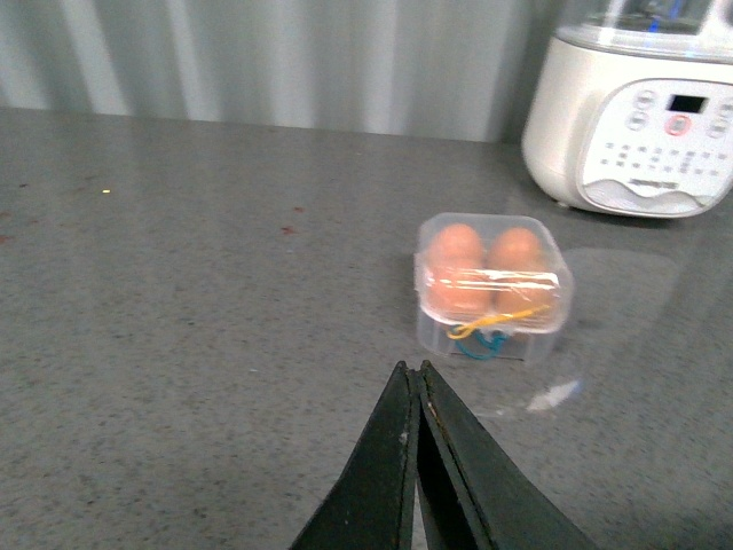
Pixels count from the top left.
- the surface at (443, 471) z-depth: 0.069 m.
- the surface at (536, 265) z-depth: 0.301 m.
- nearest to cam (the surface at (272, 453)|the surface at (695, 135)): The surface at (272, 453).
- the surface at (525, 201) z distance from camera: 0.535 m.
